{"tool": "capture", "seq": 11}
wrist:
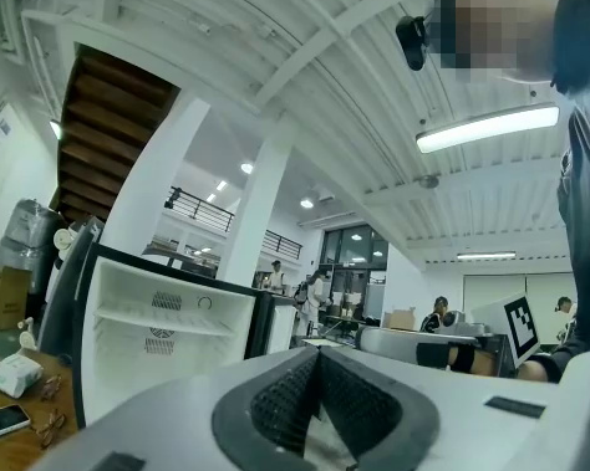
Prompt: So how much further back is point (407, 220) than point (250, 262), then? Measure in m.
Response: Point (407, 220) is farther by 1.65 m.

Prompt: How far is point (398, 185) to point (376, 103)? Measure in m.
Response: Estimated: 1.22 m.

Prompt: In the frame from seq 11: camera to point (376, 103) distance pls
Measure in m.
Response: Looks like 1.44 m.

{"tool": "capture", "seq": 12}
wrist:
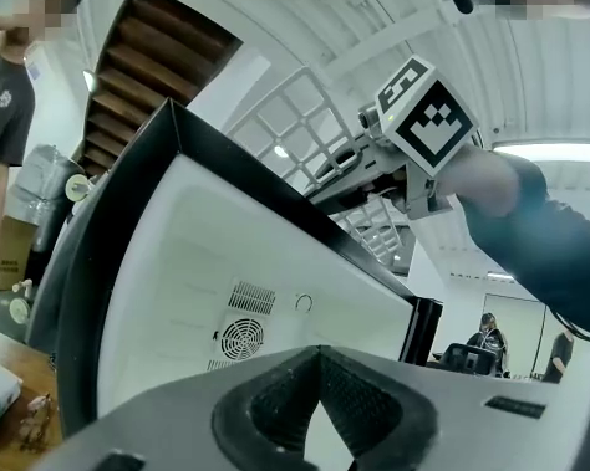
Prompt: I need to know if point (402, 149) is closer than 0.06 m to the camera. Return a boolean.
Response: false

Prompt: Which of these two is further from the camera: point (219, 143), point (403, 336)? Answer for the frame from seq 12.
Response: Probably point (403, 336).

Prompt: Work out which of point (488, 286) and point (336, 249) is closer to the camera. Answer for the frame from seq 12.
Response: Point (336, 249) is nearer.

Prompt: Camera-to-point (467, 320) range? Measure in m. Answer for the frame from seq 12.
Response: Roughly 3.35 m from the viewpoint.

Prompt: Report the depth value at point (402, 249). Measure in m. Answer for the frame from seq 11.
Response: Around 3.63 m.

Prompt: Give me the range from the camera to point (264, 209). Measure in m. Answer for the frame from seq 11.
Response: About 1.53 m.

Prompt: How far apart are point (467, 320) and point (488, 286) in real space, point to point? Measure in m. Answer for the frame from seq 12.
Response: 1.10 m

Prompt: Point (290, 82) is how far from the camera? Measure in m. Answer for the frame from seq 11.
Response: I'd say 1.48 m.

